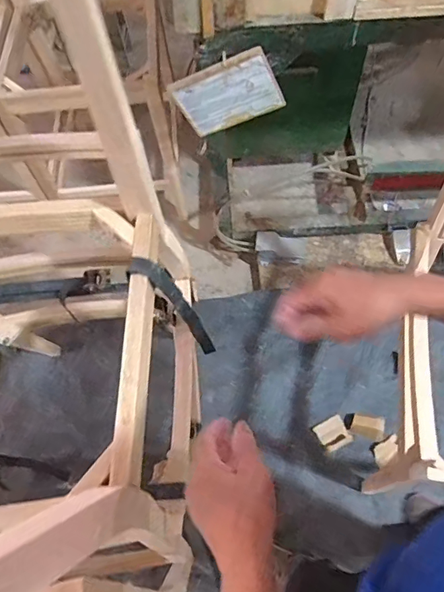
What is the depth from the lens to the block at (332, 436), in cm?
139.2
